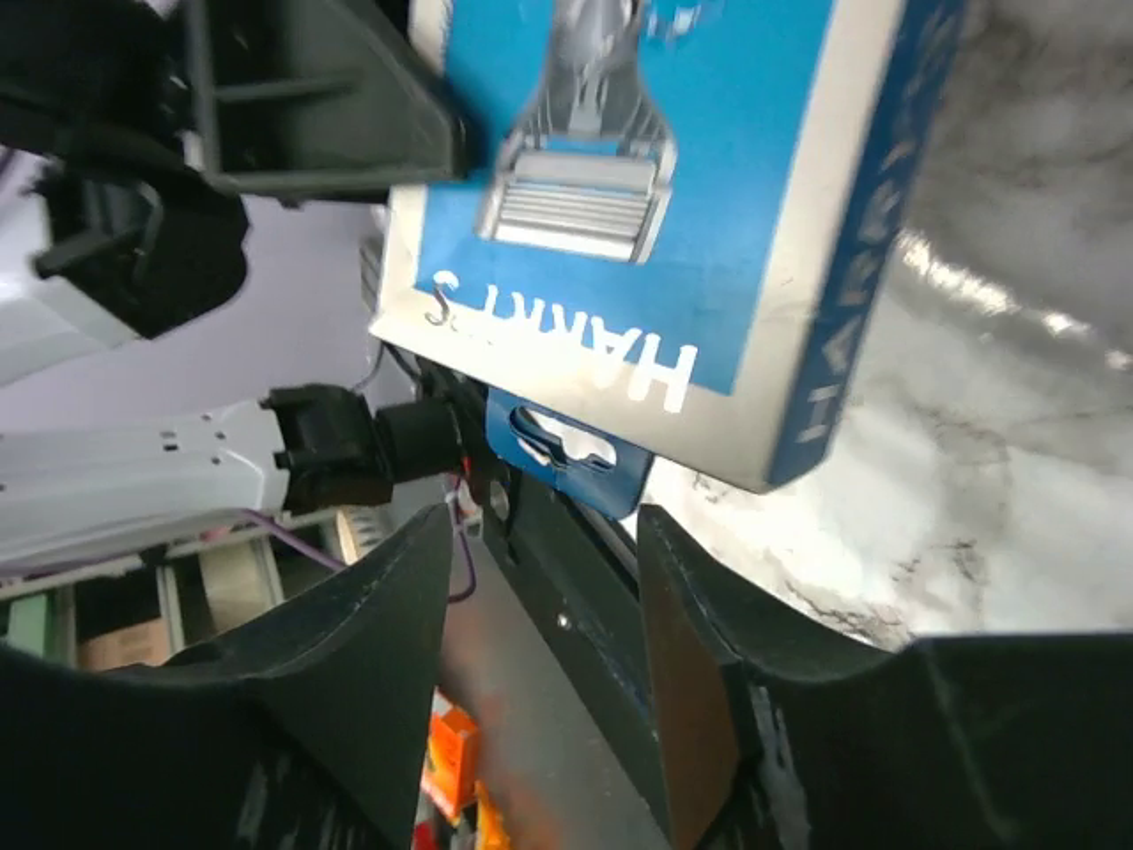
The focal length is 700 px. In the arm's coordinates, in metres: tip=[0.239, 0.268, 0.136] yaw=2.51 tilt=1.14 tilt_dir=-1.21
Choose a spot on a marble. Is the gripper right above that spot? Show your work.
Marble: pixel (965, 509)
Spot straight below the gripper: (615, 501)
Gap right in the picture ~ 0.017 m
Gap up in the picture ~ -0.022 m
Picture right, in the arm's axes = (cos(yaw), sin(yaw)) = (cos(2.51), sin(2.51)) = (-0.807, 0.590)
Picture up, in the arm's axes = (-sin(yaw), cos(yaw)) = (-0.590, -0.807)
Move = gap right * picture right + gap up * picture up = 0.017 * (-0.807, 0.590) + (-0.022) * (-0.590, -0.807) = (-0.001, 0.028) m
New position = tip + move = (0.239, 0.268) + (-0.001, 0.028) = (0.238, 0.296) m
Distance to move = sqrt((-0.001)**2 + 0.028**2) = 0.028 m
Lined up (within 0.02 m)? 0.028 >= 0.02, so no
